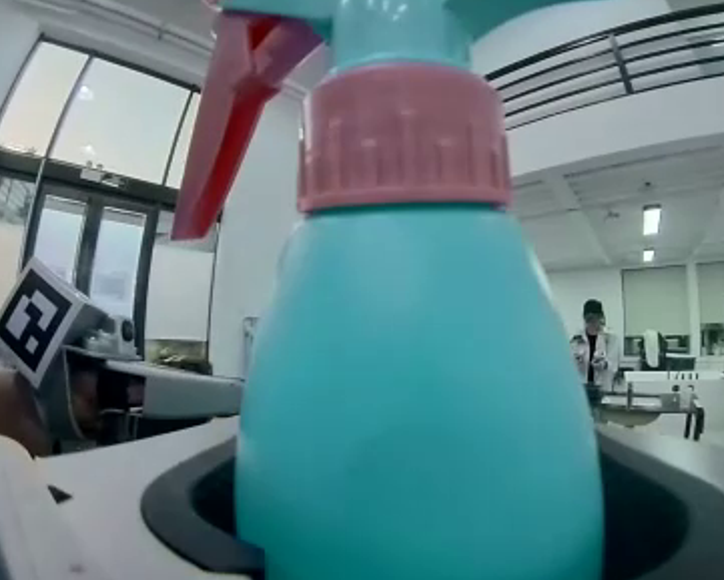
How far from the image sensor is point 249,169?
4.202m

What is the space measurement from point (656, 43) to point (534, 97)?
1155 mm

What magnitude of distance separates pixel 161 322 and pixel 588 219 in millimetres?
5528

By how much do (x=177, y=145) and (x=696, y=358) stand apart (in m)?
9.440

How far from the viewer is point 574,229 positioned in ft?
11.090

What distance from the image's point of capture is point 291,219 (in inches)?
179.92

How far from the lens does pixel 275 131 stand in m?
4.375

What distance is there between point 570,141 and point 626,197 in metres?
1.450

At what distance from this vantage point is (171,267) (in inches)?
149.98

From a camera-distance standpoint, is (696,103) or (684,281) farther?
(684,281)

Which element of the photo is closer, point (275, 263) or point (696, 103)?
point (696, 103)

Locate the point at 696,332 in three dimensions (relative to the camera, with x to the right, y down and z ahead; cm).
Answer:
(629.4, 96.6, 360.4)

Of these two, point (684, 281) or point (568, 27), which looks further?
point (684, 281)

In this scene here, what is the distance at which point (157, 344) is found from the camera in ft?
12.045

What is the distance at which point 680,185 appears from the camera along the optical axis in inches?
71.29

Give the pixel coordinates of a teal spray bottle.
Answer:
(412, 424)

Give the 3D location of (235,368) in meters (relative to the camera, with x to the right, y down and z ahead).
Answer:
(-1.721, 1.050, 4.075)

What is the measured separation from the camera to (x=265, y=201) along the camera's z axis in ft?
14.267
